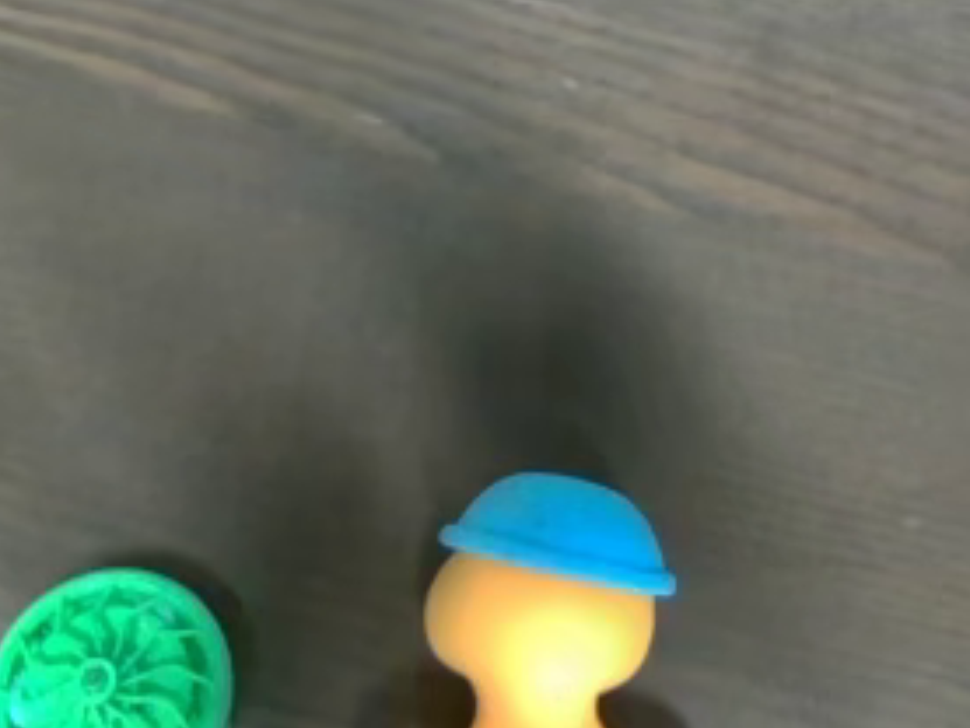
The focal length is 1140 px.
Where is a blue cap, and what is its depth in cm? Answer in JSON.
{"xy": [558, 526], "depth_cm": 24.9}
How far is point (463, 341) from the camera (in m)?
0.317
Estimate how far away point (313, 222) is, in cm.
32.8
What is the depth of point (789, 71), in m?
0.375
